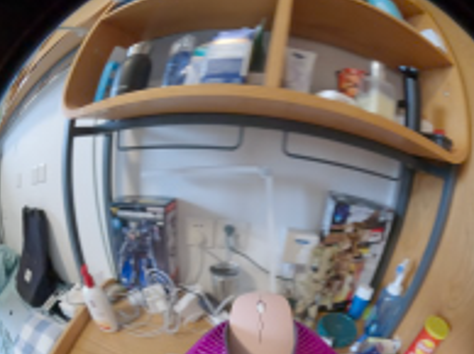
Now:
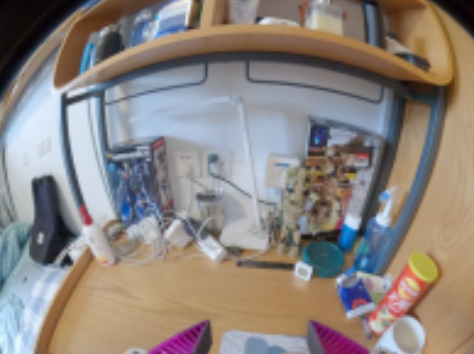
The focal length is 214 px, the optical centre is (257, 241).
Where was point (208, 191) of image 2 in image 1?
[223, 264]
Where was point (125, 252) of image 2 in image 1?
[128, 320]
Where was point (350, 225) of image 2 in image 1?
[361, 296]
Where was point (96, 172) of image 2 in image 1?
[95, 223]
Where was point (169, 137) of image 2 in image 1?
[183, 201]
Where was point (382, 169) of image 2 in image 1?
[390, 240]
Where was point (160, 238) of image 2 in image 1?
[169, 310]
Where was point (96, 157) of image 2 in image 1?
[97, 207]
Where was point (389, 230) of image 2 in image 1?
[399, 298]
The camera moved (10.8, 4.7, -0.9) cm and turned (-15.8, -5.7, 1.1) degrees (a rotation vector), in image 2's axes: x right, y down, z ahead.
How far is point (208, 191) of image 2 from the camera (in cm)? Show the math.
Same point in image 1: (223, 264)
Lens distortion: small
Without the rotation = (223, 264) rotated by (15.8, 5.7, -1.1) degrees = (244, 205)
Parallax in x = 244 − 208 = 36 px
Pixels from centre = 244 − 257 = -13 px
Depth = (focal length × move right − pixels from centre × move ahead) ÷ parallax = (214 × 10.8 − (-13) × (-0.9)) ÷ 36 = (2311.2 − 11.7) ÷ 36 = 2299.5 ÷ 36 = 63.9 cm
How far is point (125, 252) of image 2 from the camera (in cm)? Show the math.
Same point in image 1: (128, 320)
Lens distortion: too large to triangulate
Depth by eye ≈ 59.8 cm
